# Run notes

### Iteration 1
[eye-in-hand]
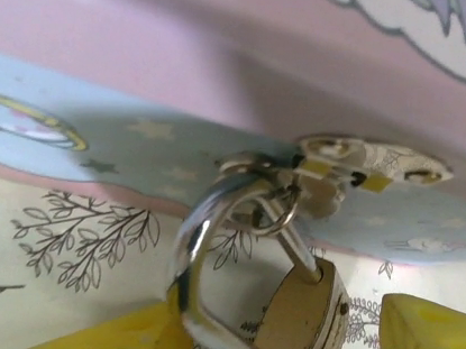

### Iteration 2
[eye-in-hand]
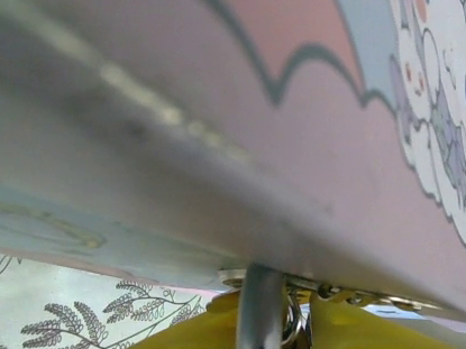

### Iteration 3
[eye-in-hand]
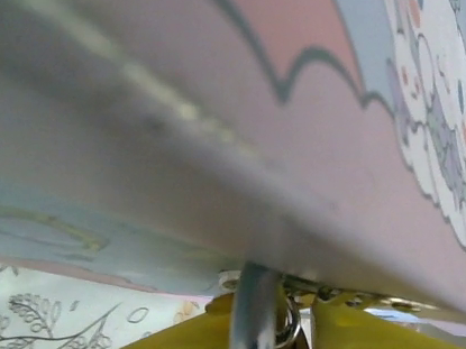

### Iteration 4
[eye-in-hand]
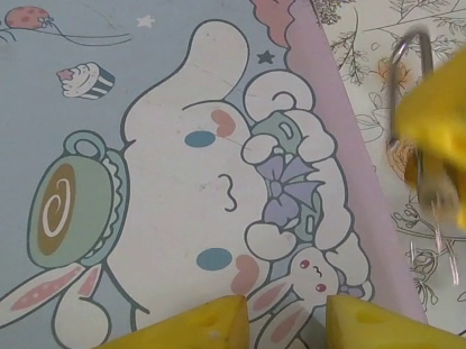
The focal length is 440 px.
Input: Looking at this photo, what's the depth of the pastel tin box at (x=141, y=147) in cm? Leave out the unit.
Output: 12.2
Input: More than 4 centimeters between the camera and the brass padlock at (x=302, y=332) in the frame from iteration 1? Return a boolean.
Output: True
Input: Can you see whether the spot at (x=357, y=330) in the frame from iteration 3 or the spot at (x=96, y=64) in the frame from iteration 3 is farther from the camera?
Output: spot at (x=357, y=330) in the frame from iteration 3
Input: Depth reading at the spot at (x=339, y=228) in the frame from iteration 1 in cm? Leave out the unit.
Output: 9.4
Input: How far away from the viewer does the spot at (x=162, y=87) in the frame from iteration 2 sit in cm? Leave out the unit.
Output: 3.4
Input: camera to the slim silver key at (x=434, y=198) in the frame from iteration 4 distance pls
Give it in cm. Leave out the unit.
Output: 15.0
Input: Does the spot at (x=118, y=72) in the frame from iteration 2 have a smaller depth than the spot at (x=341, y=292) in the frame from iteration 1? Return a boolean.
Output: True
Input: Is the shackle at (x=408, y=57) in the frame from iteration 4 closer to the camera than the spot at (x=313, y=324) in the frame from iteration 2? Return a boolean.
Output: False
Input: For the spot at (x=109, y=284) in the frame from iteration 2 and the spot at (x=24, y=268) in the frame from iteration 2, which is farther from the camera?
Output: spot at (x=109, y=284) in the frame from iteration 2
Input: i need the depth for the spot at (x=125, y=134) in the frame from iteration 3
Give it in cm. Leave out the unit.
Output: 3.5
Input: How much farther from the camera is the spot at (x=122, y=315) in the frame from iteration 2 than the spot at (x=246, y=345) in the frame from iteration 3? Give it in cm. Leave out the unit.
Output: 8.2
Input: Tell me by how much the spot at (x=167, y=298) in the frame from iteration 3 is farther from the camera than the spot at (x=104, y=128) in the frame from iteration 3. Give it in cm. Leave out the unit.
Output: 13.7
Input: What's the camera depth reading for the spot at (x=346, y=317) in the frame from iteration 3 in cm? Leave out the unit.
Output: 7.9
